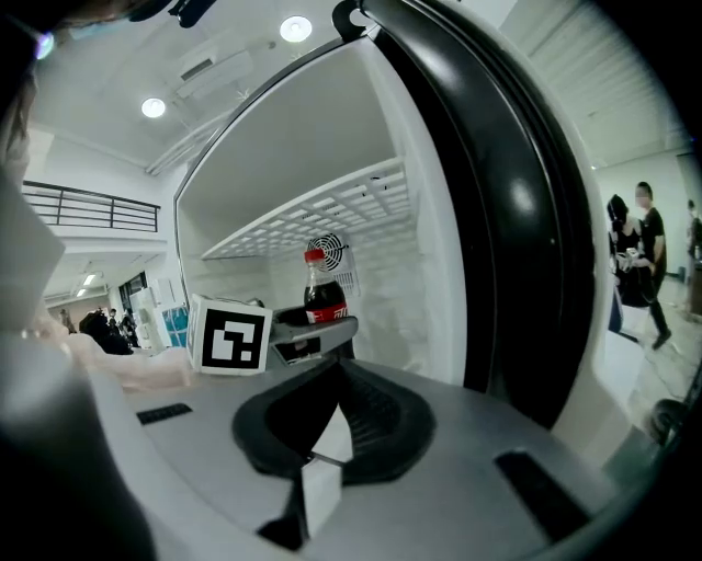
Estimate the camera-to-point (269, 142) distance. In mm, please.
Around 167 mm.
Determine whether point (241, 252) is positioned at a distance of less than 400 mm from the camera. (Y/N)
Y
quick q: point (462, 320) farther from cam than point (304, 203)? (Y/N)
N
